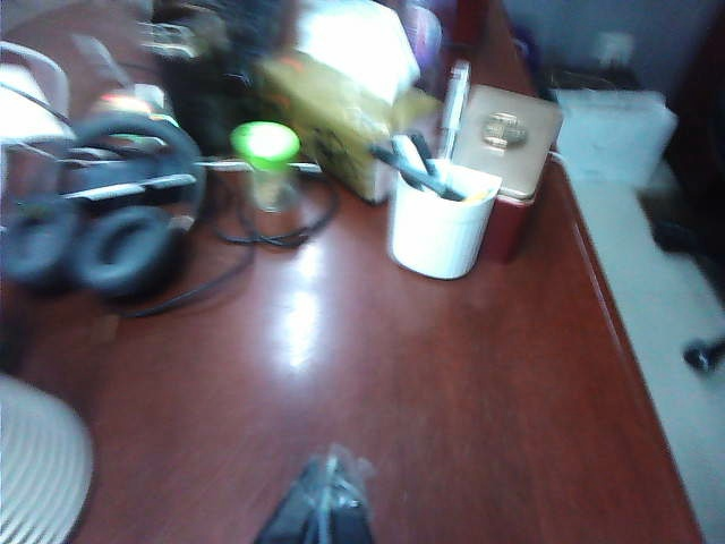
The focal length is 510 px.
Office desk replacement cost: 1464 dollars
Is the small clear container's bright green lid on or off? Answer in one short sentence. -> The green lid is on the container.
is the point at (x=252, y=307) closer than 1.1 m to the camera -> yes
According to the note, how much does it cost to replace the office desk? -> 1464 dollars
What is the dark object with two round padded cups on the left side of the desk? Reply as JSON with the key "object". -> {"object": "headphones"}
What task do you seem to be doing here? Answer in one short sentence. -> I seem to be moving my gripper over a desk, perhaps to handle something on it, but the exact task isn't clear.
